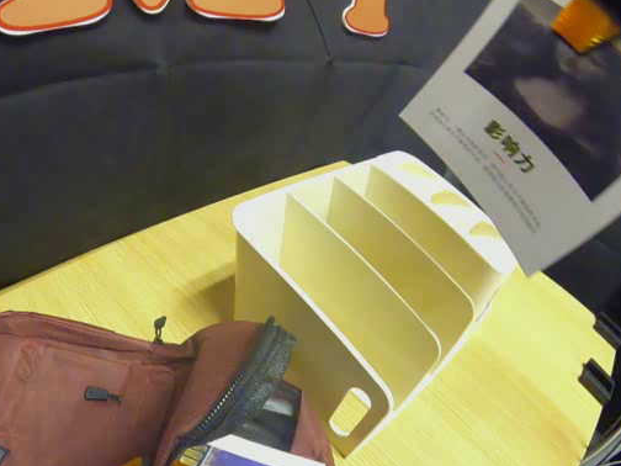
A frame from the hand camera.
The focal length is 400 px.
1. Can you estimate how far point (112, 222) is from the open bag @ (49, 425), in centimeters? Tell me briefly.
The distance of the open bag @ (49, 425) from point (112, 222) is about 33.5cm.
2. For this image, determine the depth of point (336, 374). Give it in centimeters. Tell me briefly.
The z-distance from the camera to point (336, 374) is 33.8cm.
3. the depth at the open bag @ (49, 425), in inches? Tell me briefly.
The distance between the lens and the open bag @ (49, 425) is 9.6in.
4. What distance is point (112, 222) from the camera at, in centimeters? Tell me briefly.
Seen from the camera, point (112, 222) lies at a depth of 49.8cm.
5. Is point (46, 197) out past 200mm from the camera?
Yes
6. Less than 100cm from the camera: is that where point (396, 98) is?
Yes
